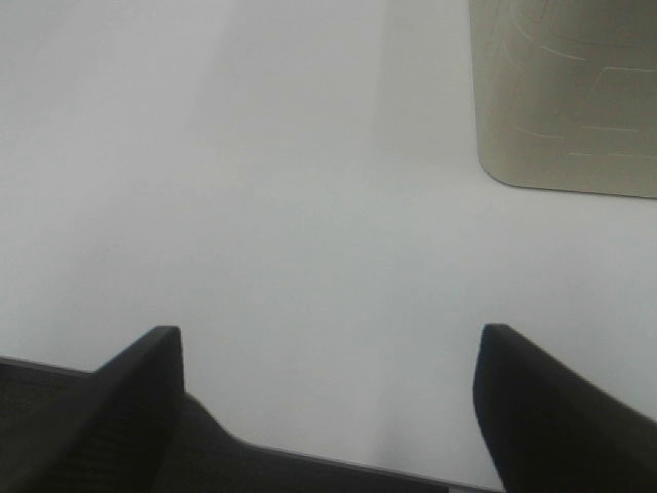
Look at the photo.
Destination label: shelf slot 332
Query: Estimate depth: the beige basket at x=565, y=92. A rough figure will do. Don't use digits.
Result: Thirty-one centimetres
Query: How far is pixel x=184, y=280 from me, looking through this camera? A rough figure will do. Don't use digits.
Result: Thirty-six centimetres
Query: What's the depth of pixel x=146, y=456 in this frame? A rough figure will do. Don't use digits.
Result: Ten centimetres
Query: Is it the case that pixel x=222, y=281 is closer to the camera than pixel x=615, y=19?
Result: No
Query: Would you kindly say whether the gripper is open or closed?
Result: Open
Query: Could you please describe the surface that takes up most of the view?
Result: A plain, pale white or light grey surface
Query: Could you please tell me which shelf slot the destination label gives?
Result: Shelf slot 332
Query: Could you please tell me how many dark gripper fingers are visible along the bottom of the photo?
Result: There are two dark gripper fingers visible.
